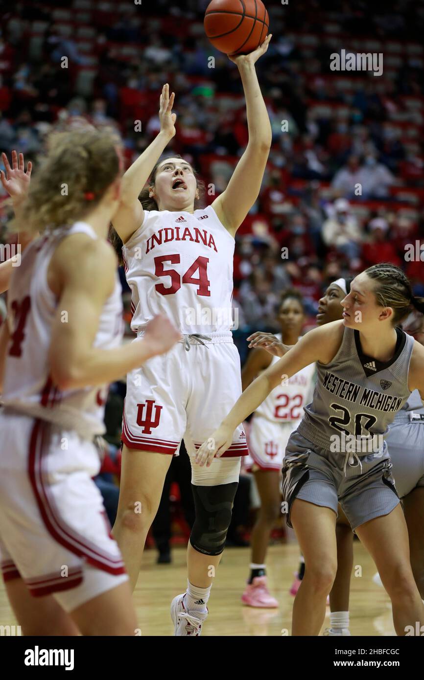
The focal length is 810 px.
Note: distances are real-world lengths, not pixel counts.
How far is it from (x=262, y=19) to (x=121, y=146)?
202 cm

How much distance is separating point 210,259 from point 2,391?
1.74m

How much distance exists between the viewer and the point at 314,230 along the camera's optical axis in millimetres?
13773

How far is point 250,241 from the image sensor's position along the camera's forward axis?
497 inches

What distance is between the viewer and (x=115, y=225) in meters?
3.95

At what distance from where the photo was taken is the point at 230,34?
4109 millimetres

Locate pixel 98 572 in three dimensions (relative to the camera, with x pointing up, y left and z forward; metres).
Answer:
(-0.64, 0.31, 2.25)

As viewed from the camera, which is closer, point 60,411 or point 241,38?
point 60,411

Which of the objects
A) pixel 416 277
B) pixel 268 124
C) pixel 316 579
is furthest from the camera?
pixel 416 277

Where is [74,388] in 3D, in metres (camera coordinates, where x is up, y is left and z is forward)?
(-0.14, 0.39, 2.28)

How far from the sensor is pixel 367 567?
7.61 metres

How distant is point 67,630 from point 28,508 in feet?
1.71

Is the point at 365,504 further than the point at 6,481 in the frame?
Yes

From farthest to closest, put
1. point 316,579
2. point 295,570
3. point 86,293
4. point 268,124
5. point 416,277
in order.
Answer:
point 416,277 → point 295,570 → point 268,124 → point 316,579 → point 86,293

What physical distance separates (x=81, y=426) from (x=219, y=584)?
4.70m

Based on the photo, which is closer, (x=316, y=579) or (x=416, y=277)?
(x=316, y=579)

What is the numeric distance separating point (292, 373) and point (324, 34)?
16248 mm

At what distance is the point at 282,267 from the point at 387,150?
536 cm

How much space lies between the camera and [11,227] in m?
2.59

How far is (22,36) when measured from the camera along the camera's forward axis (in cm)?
1381

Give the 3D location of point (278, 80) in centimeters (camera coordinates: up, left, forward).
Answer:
(524, -134, 1645)

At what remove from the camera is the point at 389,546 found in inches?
134

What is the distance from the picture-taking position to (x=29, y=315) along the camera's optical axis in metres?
2.36
